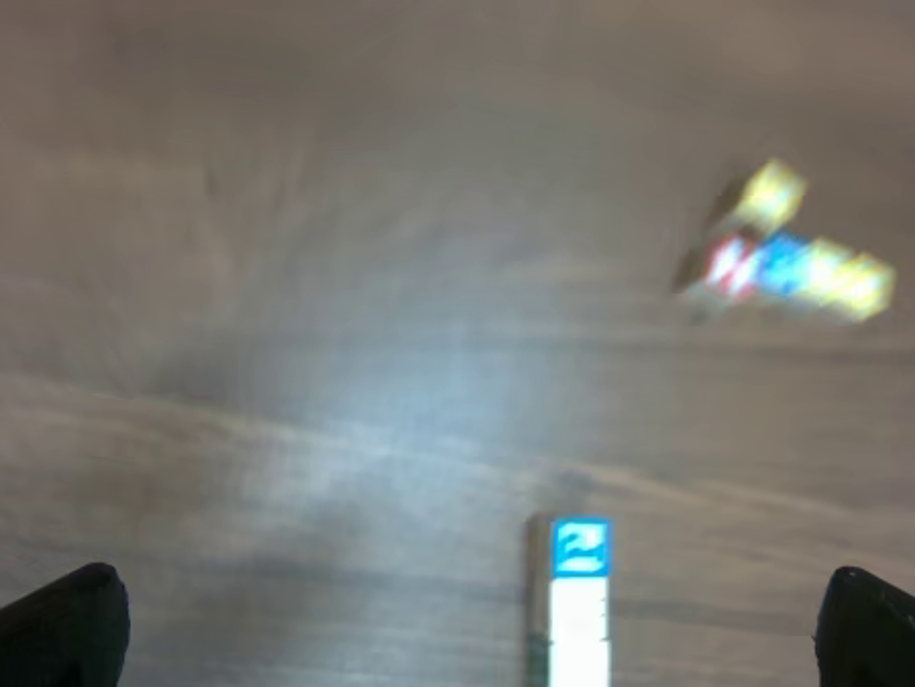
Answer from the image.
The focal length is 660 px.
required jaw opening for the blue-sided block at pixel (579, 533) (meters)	0.029
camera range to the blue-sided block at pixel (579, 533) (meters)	0.337
